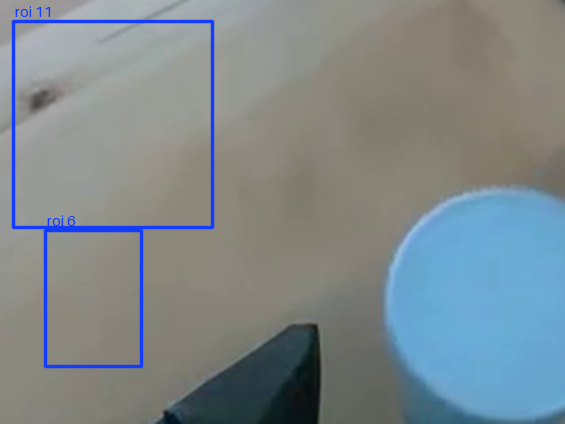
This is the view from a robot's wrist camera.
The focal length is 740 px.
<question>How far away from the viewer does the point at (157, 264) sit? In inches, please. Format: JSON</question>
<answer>{"estimate_in": 5.9}</answer>
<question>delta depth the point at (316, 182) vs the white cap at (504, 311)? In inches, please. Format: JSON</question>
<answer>{"estimate_in": 3.0}</answer>
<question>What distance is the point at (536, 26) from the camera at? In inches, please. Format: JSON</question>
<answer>{"estimate_in": 6.2}</answer>
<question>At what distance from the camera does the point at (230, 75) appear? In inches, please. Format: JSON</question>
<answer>{"estimate_in": 6.4}</answer>
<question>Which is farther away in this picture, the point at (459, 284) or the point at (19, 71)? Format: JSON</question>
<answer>{"estimate": "point at (19, 71)"}</answer>
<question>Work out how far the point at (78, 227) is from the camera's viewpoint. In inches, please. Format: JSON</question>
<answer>{"estimate_in": 6.1}</answer>
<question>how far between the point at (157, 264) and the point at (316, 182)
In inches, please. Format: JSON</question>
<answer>{"estimate_in": 1.4}</answer>
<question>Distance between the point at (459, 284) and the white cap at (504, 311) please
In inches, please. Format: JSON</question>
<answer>{"estimate_in": 0.2}</answer>
